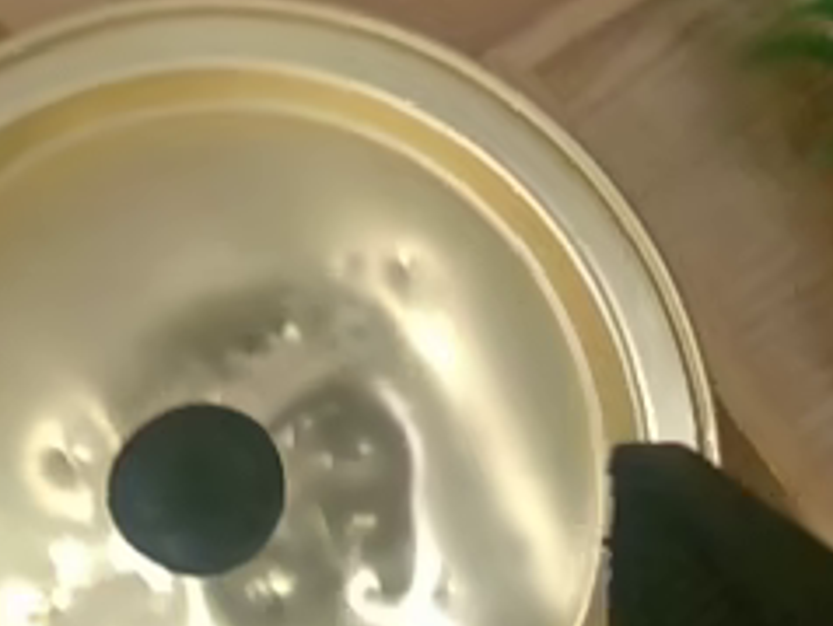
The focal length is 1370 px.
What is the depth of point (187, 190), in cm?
24.7
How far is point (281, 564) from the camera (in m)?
0.23
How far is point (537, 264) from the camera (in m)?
0.24
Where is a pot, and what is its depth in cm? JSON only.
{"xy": [215, 347], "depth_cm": 23.8}
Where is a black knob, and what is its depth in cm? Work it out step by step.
Location: (197, 480)
Edge pixels: (196, 403), (196, 575)
Size in the image = 575 - 403 = 172 px
Real size: about 2.8 cm
Depth = focal length * real size / size in the image = 1370 * 2.8 / 172 = 22.3 cm
